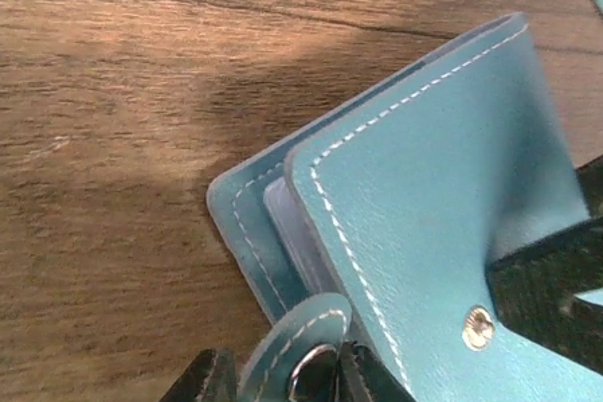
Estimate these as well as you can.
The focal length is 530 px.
Left or right of the claw is the card holder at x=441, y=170? Tell me briefly.
From what I can see, right.
How far does the arm still need to advance before the fingertips are even with the card holder? I need it in cm. Tell me briefly.
Close to 2.2 cm.
